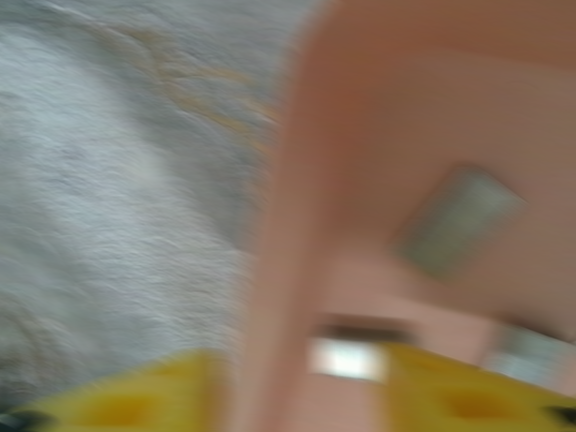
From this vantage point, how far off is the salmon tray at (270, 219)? About 0.072 metres
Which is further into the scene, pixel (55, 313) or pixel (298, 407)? Pixel (55, 313)
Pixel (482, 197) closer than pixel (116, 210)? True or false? True
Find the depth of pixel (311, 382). About 0.126 metres
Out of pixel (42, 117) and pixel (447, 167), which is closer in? Pixel (447, 167)
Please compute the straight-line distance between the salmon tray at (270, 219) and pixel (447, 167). About 0.049 metres
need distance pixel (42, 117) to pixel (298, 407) About 0.122 metres
